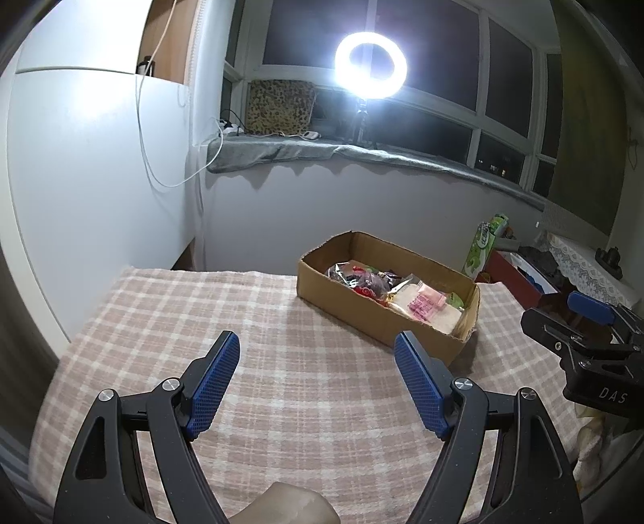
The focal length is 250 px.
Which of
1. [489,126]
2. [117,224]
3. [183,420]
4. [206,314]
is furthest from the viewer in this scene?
[489,126]

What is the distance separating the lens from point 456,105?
1.21 metres

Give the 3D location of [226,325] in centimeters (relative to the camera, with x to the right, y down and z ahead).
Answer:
(-12.2, 7.7, 31.2)

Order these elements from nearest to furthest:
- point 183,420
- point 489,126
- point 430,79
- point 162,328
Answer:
point 183,420 → point 162,328 → point 430,79 → point 489,126

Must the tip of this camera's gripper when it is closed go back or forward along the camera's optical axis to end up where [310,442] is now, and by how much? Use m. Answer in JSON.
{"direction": "forward", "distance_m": 0.062}

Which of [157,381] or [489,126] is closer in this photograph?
[157,381]

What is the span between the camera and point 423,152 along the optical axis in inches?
55.68

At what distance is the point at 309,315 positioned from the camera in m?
0.35

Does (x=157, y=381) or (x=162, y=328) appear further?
(x=162, y=328)

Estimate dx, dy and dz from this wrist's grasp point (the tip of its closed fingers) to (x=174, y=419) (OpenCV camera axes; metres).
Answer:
(-0.042, 0.010, -0.076)

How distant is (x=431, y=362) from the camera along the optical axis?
3.25 inches

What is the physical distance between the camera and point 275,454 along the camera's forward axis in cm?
17.8

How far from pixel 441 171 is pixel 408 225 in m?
0.23

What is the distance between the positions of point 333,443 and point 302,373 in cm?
9.4

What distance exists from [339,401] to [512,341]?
328 millimetres

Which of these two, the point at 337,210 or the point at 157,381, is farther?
the point at 337,210

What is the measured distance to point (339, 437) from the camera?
0.655ft

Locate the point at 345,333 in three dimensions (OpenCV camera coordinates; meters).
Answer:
(0.039, 0.088, 0.327)

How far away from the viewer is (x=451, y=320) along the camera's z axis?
0.993 feet

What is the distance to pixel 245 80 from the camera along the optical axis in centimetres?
106.7

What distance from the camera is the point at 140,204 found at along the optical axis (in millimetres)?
431

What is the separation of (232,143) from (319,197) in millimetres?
330

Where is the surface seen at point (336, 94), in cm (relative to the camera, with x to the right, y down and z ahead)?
(10.8, -97.9, 115.2)

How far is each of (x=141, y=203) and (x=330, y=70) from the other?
1.28 m

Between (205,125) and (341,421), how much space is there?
92.2cm

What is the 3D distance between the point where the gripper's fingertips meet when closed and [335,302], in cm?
20.7

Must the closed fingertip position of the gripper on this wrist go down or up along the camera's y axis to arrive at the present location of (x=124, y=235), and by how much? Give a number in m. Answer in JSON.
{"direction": "up", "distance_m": 0.100}
